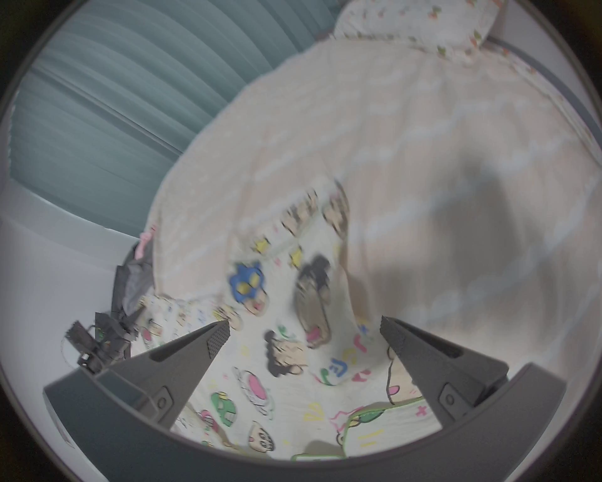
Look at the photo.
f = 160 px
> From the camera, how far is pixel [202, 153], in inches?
Approx. 21.1 in
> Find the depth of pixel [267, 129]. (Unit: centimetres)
Approx. 29.0 cm
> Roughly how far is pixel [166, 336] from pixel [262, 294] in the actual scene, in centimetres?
Approx. 30.2 cm
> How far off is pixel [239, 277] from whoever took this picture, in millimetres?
Approx. 158 mm
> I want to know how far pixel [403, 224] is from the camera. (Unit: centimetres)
Approx. 11.5 cm
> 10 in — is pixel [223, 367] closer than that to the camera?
Yes
